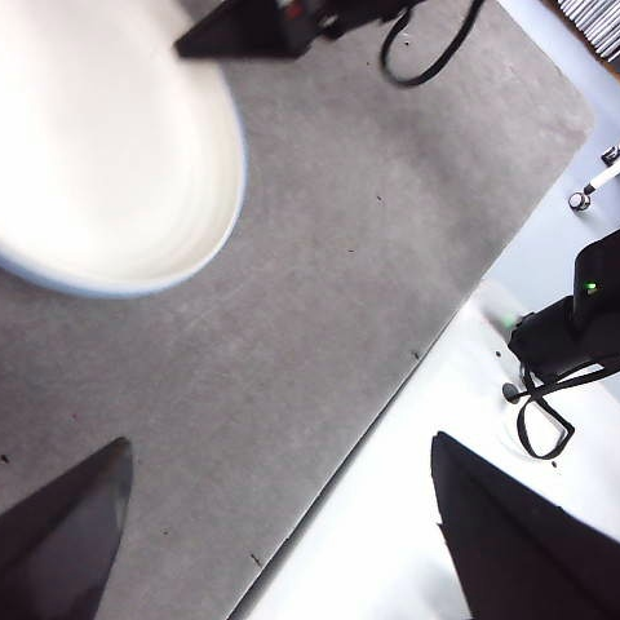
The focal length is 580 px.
### which direction should the robot hand go, and how much, to face the white plate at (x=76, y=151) straight on
Left: 4.8 inches; up: 1.5 inches

### What's the along-axis gap between the gripper tips and the white plate?
9.8 inches

